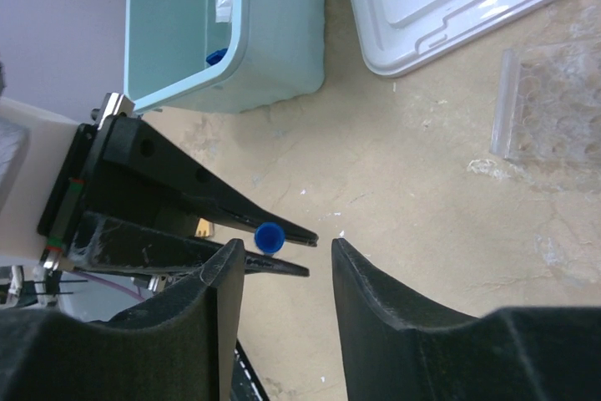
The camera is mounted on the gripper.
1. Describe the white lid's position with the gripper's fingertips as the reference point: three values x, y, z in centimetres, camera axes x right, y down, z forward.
(11.0, -17.5, 17.7)
